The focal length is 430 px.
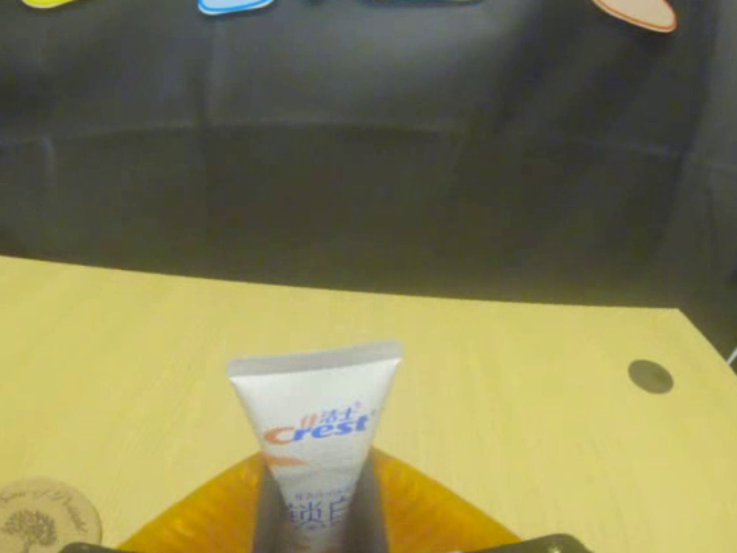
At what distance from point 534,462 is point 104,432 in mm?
306

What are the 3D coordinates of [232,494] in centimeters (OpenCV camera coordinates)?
(-3.9, 7.5, 10.8)

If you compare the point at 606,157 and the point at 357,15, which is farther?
the point at 606,157

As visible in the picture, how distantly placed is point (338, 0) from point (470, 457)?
511mm

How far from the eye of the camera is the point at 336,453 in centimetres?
10.9

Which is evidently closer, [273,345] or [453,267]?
[273,345]

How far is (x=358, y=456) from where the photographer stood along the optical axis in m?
0.113

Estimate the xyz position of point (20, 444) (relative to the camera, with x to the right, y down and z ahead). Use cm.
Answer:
(-24.4, 14.1, 20.6)

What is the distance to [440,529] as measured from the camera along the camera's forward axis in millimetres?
92

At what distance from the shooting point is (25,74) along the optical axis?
0.410 meters

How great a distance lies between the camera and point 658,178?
449 mm

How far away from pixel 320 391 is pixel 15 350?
1.220 feet

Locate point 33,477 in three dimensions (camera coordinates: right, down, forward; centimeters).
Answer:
(-21.5, 15.5, 18.5)

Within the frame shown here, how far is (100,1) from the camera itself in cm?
37.5

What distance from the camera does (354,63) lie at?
41.8 centimetres

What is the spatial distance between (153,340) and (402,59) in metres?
0.415

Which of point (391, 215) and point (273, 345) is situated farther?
point (391, 215)

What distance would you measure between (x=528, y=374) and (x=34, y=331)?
0.471 metres

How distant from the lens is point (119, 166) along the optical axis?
482 mm

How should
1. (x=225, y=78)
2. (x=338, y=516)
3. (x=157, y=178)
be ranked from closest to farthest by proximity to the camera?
(x=338, y=516), (x=225, y=78), (x=157, y=178)

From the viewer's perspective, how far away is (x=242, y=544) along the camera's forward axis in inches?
3.26

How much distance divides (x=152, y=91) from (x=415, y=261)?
0.413m

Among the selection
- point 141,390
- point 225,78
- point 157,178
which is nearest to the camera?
point 141,390
